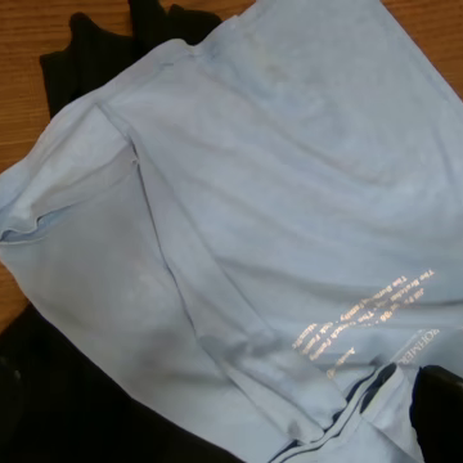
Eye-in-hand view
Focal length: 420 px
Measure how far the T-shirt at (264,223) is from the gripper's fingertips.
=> 24.2 centimetres
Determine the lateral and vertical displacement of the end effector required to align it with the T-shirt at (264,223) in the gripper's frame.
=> 3.8 centimetres to the right and 6.7 centimetres down
